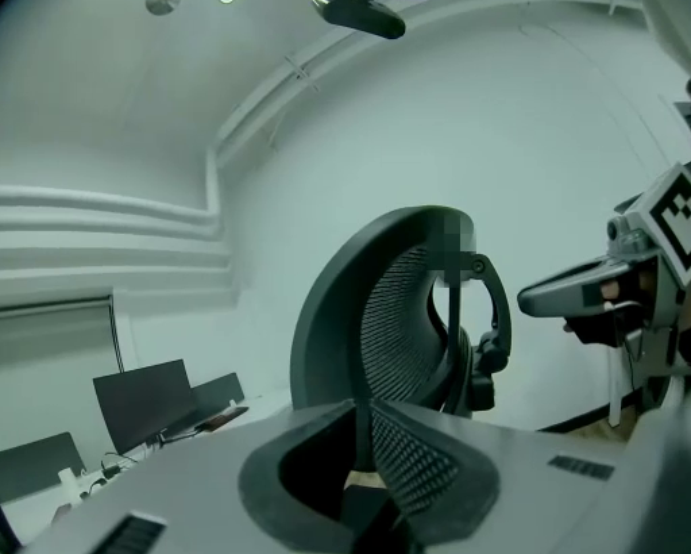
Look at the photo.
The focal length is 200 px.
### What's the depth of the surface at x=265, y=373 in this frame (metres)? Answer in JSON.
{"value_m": 1.66}

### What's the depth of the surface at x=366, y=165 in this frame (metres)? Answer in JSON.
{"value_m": 1.22}

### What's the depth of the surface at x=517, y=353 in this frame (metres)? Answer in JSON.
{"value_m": 0.78}

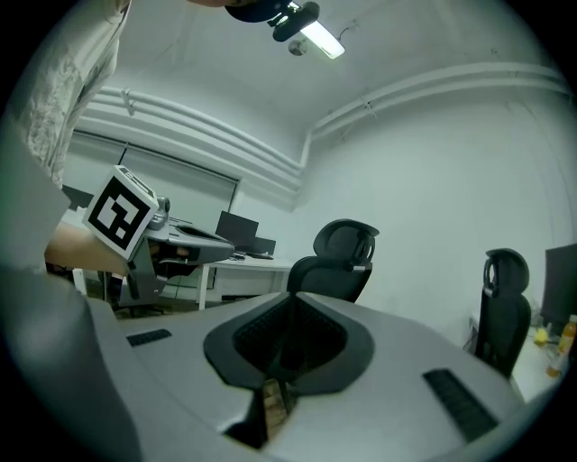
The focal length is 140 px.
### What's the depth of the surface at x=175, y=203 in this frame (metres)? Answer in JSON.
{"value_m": 1.47}

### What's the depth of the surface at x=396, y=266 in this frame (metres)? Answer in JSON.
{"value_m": 1.03}

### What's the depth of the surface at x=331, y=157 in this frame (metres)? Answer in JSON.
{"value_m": 2.05}

